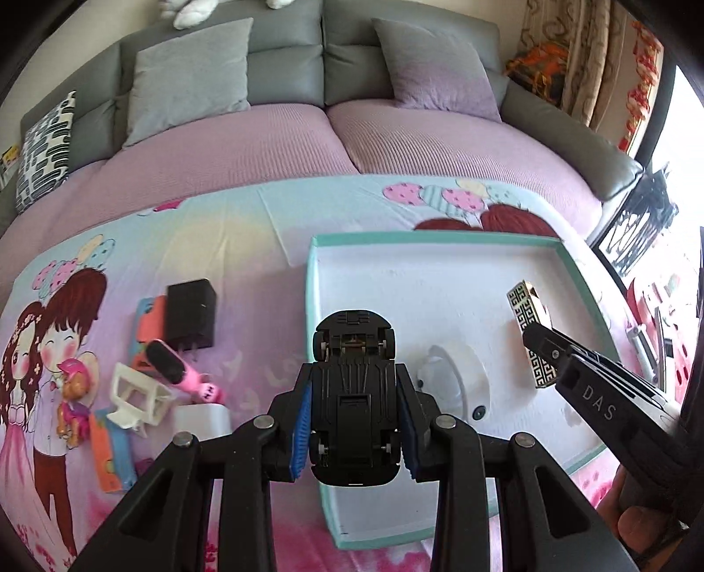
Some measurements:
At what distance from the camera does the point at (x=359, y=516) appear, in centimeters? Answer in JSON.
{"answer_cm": 13.3}
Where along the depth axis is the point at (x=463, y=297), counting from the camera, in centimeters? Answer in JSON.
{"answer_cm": 22.8}
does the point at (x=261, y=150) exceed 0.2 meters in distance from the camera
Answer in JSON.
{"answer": true}
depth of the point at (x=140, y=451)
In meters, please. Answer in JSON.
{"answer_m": 0.137}
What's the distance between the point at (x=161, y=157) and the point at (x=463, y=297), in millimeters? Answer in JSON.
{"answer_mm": 602}
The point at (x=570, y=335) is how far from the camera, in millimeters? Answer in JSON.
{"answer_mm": 209}
